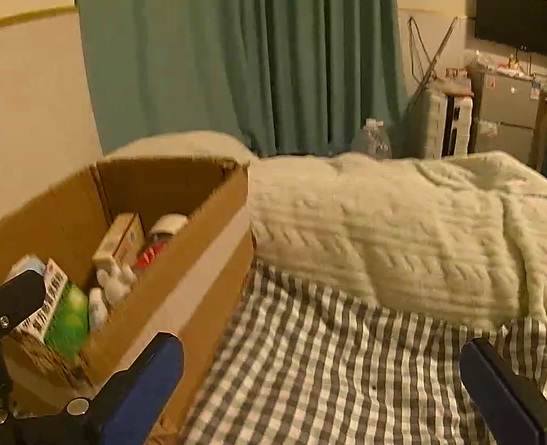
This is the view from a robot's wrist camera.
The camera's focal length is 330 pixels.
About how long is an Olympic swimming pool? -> 50 metres
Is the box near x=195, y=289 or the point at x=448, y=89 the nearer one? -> Looking at the box near x=195, y=289 and the point at x=448, y=89, the camera sits closer to the box near x=195, y=289.
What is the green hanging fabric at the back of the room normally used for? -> Covering a window or screening off a space
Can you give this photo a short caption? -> A robot gripper reaches over a bed beside an open carton of small items.
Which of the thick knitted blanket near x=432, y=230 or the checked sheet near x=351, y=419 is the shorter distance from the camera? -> Of the thick knitted blanket near x=432, y=230 and the checked sheet near x=351, y=419, the one in front from the camera's view is the checked sheet.
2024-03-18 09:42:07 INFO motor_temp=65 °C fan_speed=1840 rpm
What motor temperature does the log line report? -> The log line reports a motor temperature of 65 °C.
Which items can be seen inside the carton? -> A small box, a green package, a white-topped container and small white items
